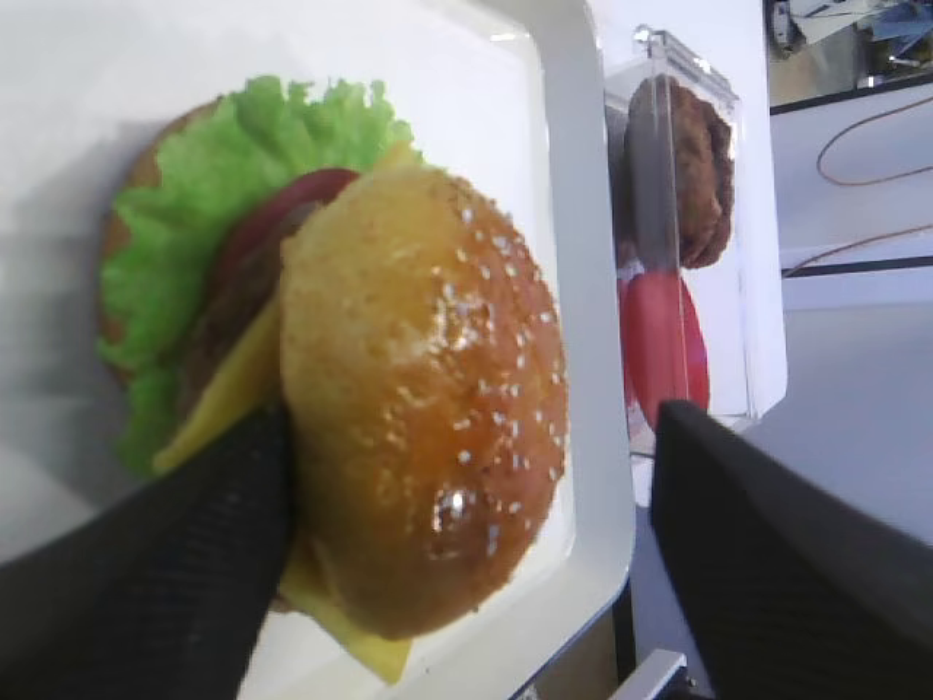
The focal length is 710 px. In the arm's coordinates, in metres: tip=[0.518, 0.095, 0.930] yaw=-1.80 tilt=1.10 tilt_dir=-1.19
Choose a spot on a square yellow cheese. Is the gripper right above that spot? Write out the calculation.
Square yellow cheese: pixel (219, 416)
Spot straight below the gripper: (474, 481)
Gap right in the picture ≈ -0.029 m
Gap up in the picture ≈ 0.012 m
Picture right, in the arm's axes = (cos(yaw), sin(yaw)) = (cos(-1.80), sin(-1.80)) = (-0.227, -0.974)
Picture up, in the arm's axes = (-sin(yaw), cos(yaw)) = (0.974, -0.227)
Move = gap right * picture right + gap up * picture up = -0.029 * (-0.227, -0.974) + 0.012 * (0.974, -0.227) = (0.018, 0.026) m
Goal = tip + move = (0.518, 0.095) + (0.018, 0.026) = (0.536, 0.121) m
Distance to move = sqrt(0.018^2 + 0.026^2) = 0.032 m
Lined up (within 0.02 m)? 0.032 >= 0.02, so no
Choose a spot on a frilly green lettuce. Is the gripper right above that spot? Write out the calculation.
Frilly green lettuce: pixel (191, 220)
Spot straight below the gripper: (474, 481)
Gap right in the picture ≈ -0.021 m
Gap up in the picture ≈ 0.049 m
Picture right, in the arm's axes = (cos(yaw), sin(yaw)) = (cos(-1.80), sin(-1.80)) = (-0.227, -0.974)
Picture up, in the arm's axes = (-sin(yaw), cos(yaw)) = (0.974, -0.227)
Move = gap right * picture right + gap up * picture up = -0.021 * (-0.227, -0.974) + 0.049 * (0.974, -0.227) = (0.052, 0.009) m
Goal = tip + move = (0.518, 0.095) + (0.052, 0.009) = (0.570, 0.104) m
Distance to move = sqrt(0.052^2 + 0.009^2) = 0.053 m
Lined up (within 0.02 m)? 0.053 >= 0.02, so no
